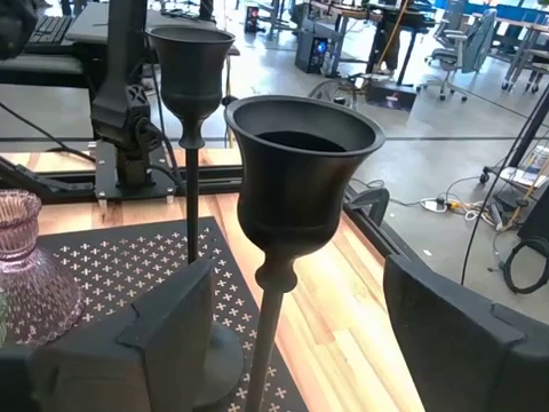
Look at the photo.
Measured from the camera, the farther of the spot at pixel (402,164) and the spot at pixel (347,238) is the spot at pixel (402,164).
Comparing the spot at pixel (456,136) with the spot at pixel (71,107), the object at greater depth is the spot at pixel (456,136).
From the viewpoint of this photo, the spot at pixel (321,45) is 4.8 metres away.
Looking through the camera, the spot at pixel (356,223) is about 0.7 metres away.
The distance from the camera to the spot at pixel (348,256) is 0.6 metres.
Measured in 3D, the distance from the spot at pixel (348,256) to the spot at pixel (321,45) is 4.8 metres.
